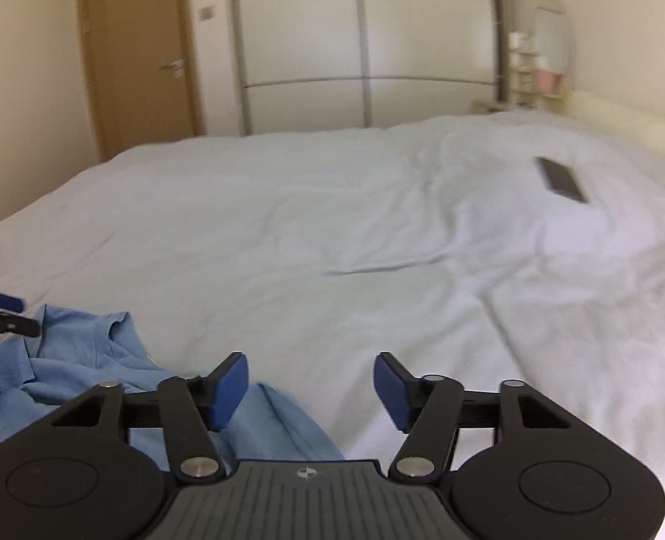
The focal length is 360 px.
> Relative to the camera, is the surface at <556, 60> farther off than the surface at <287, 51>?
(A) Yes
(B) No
B
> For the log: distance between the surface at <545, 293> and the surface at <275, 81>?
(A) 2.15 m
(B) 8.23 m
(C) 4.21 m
A
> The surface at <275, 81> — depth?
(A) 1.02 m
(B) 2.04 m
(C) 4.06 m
B
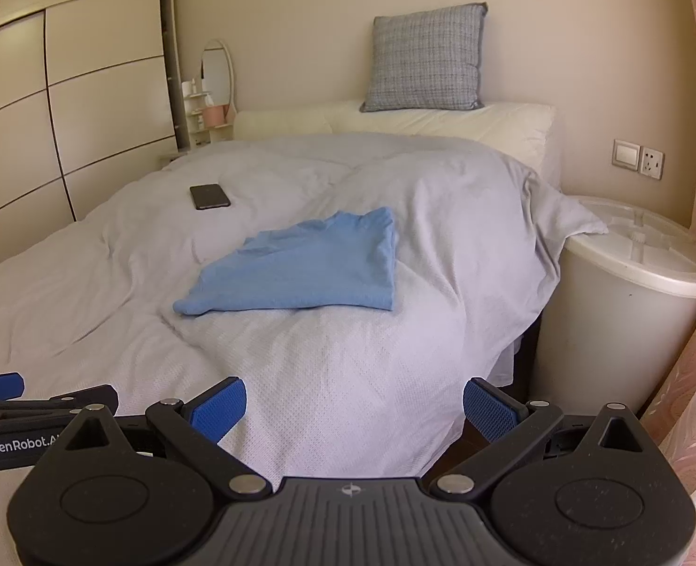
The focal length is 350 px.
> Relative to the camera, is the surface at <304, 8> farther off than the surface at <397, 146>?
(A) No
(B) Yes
B
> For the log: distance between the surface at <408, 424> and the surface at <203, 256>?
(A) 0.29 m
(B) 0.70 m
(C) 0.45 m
C
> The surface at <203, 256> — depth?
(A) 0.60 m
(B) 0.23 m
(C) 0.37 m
A
